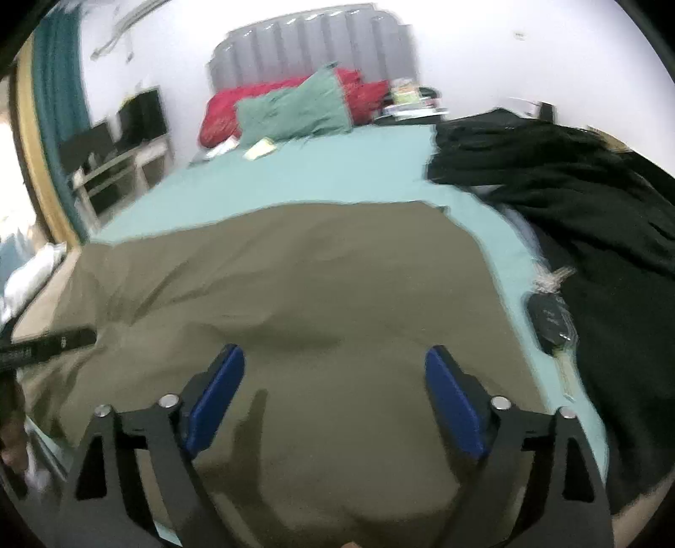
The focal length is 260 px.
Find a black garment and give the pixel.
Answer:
(581, 202)

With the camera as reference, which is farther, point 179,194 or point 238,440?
point 179,194

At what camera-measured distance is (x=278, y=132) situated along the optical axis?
1.026m

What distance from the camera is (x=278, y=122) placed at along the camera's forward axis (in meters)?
1.015

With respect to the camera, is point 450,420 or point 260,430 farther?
point 260,430

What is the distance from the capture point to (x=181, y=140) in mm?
1605

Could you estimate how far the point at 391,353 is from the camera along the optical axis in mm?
140

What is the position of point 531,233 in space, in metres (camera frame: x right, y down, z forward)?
(0.252, -0.060, 0.261)

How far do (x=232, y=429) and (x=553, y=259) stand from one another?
0.339 metres

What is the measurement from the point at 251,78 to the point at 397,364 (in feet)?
6.480

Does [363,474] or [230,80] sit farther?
[230,80]

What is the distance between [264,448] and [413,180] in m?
0.514

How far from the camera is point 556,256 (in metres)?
0.217

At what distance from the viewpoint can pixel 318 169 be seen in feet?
2.025

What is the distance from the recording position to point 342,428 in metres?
0.109

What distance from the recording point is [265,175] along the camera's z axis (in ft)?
2.173

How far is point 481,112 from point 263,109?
5.267 ft

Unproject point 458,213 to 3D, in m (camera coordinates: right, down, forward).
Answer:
(0.191, -0.103, 0.363)
